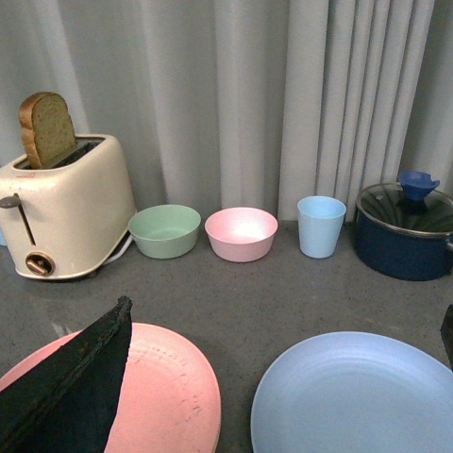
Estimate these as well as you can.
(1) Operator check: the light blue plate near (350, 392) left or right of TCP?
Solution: right
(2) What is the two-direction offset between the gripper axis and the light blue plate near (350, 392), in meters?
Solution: right: 0.093 meters, down: 0.271 meters
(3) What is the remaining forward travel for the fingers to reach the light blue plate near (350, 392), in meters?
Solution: about 0.178 meters
